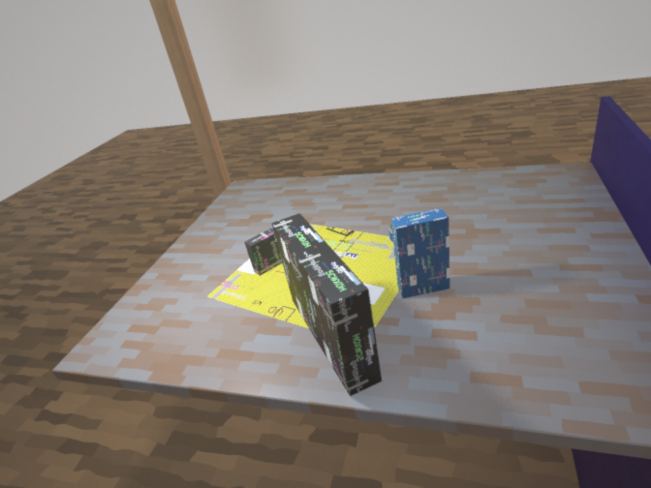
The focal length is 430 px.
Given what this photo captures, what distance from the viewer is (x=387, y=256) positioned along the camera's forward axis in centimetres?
101.8

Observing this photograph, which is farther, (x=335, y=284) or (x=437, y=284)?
(x=437, y=284)

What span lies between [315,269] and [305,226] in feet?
0.47

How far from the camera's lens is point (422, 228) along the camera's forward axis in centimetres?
80.0

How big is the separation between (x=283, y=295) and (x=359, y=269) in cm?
18.4

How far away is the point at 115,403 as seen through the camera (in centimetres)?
194.7

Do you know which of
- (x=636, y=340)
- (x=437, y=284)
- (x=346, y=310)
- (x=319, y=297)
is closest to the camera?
(x=346, y=310)

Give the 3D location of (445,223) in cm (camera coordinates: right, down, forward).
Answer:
(22.0, -3.9, 80.0)

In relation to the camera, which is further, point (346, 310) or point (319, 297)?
point (319, 297)

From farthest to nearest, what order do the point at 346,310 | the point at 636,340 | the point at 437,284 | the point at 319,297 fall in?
the point at 437,284 → the point at 636,340 → the point at 319,297 → the point at 346,310

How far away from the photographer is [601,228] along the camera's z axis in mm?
972

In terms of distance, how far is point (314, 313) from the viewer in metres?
0.74

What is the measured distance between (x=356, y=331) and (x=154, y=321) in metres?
0.53

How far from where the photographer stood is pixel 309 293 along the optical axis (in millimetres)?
719

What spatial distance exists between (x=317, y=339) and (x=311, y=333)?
1.49 inches

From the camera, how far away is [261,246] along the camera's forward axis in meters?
1.01

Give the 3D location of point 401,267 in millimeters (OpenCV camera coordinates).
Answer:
(148, 46, 841)

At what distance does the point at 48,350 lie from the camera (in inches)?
92.11

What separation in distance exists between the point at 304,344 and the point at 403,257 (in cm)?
25.1

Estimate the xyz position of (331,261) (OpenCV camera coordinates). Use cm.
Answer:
(1.0, 2.8, 68.5)

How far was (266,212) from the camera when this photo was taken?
4.316 ft

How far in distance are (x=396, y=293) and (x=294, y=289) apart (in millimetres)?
215
